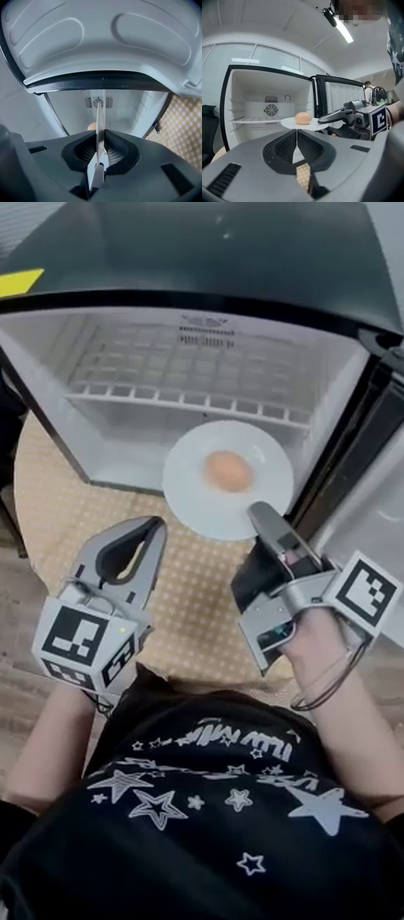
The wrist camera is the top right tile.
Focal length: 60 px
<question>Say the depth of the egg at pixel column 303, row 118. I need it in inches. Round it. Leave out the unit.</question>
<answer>7</answer>
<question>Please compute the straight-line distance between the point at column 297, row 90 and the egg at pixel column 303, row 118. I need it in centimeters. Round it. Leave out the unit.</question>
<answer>25</answer>
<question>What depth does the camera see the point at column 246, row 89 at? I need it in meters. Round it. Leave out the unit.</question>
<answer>0.25</answer>
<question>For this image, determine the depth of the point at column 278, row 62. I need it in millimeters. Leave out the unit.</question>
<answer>1029</answer>
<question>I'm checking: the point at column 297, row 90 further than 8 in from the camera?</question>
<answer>yep</answer>
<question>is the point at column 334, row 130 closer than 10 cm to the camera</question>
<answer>nope</answer>
